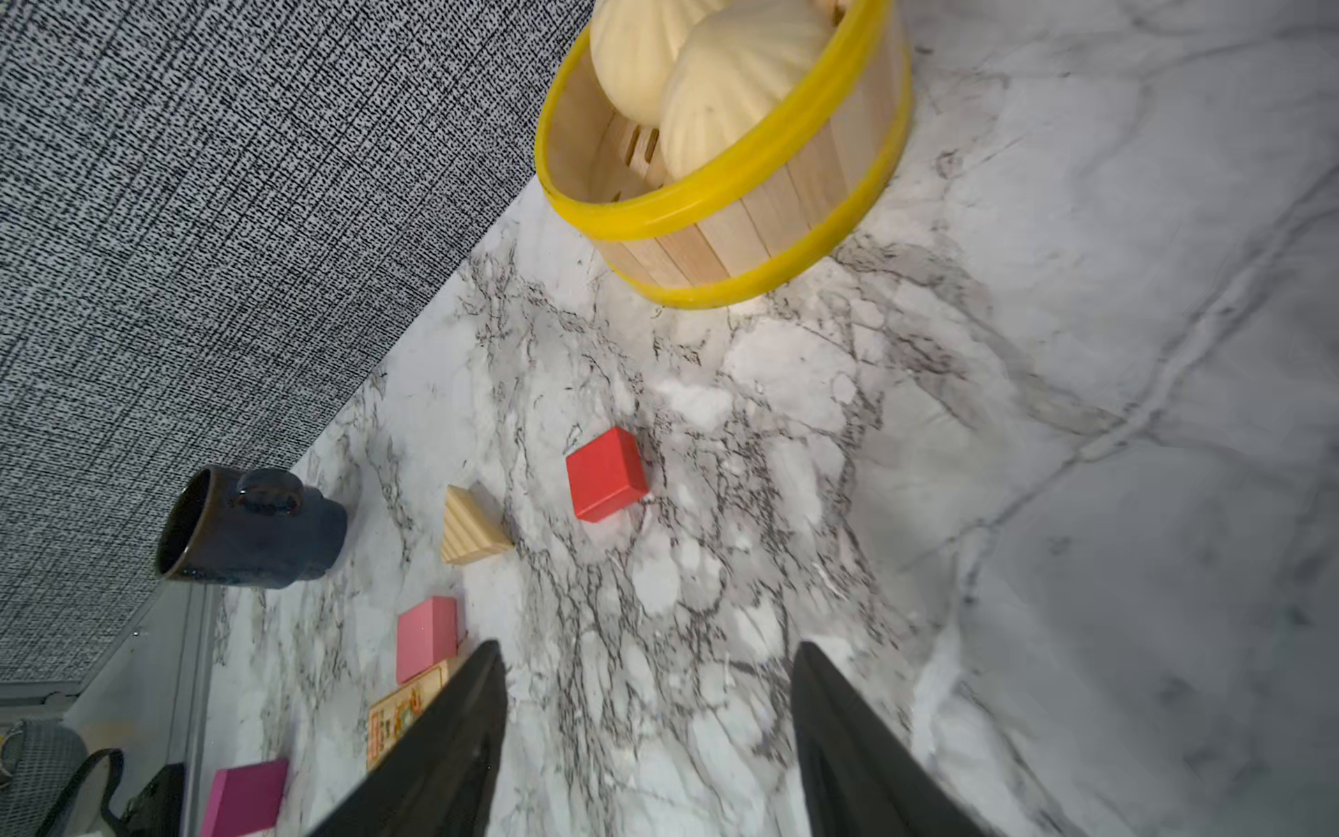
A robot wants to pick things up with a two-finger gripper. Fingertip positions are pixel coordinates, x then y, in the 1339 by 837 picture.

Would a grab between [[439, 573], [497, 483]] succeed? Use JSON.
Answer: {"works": true}

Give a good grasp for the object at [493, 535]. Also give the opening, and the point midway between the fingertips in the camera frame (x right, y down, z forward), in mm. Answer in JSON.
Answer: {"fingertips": [[434, 550], [540, 510]], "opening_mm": 80, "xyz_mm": [-88, 64, 248]}

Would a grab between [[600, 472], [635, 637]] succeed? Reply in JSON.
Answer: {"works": false, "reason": "finger_hits_object"}

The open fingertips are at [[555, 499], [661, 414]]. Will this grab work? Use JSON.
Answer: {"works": true}

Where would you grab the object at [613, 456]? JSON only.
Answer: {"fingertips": [[568, 504], [662, 448]]}

